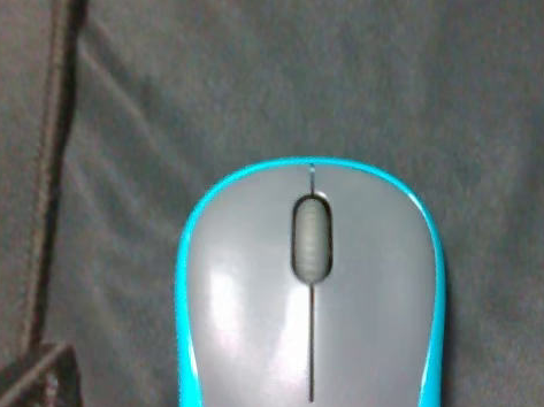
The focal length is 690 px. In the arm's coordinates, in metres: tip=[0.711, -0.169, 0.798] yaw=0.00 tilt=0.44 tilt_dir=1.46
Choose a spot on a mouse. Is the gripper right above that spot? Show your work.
Mouse: at (312, 275)
Going straight down, the gripper lands at: (353, 372)
Gap right in the image ≈ -0.008 m
Gap up in the image ≈ 0.017 m
Image right, in the arm's axes = (cos(yaw), sin(yaw)) = (cos(0.00), sin(0.00)) = (1.000, 0.000)
Image up, in the arm's axes = (-sin(yaw), cos(yaw)) = (0.000, 1.000)
Move = gap right · image right + gap up · image up = -0.008 · (1.000, 0.000) + 0.017 · (0.000, 1.000) = (-0.008, 0.017) m
Goal = tip + move = (0.711, -0.169) + (-0.008, 0.017) = (0.703, -0.152) m
Distance to move = √((-0.008)² + 0.017²) = 0.019 m
Lined up (within 0.02 m)? 0.019 < 0.02, so yes
